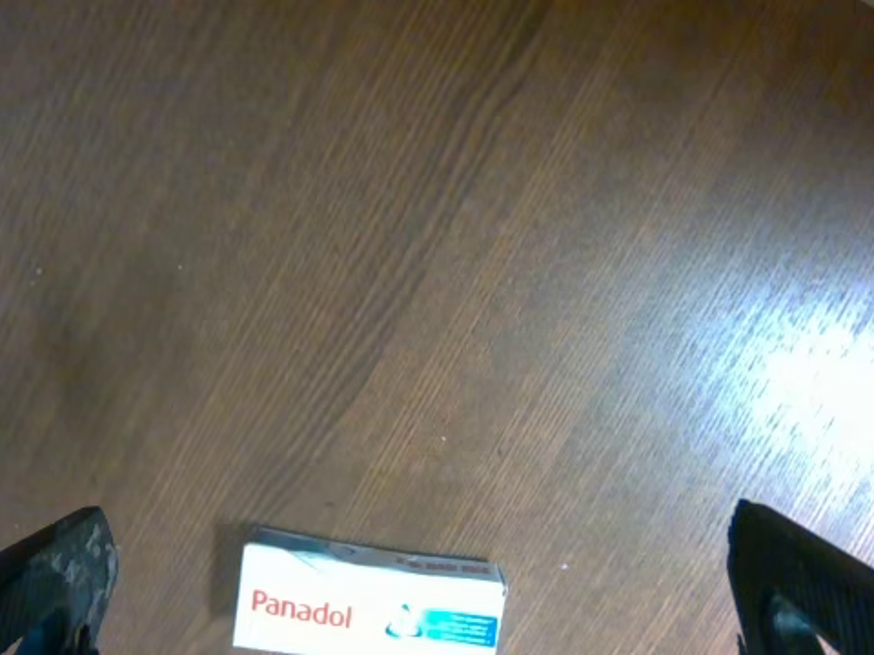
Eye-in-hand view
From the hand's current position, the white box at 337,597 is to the left.
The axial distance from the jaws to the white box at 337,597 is 12.0 cm.
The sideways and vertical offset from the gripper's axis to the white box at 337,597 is 2.9 cm to the left and 15.2 cm down.
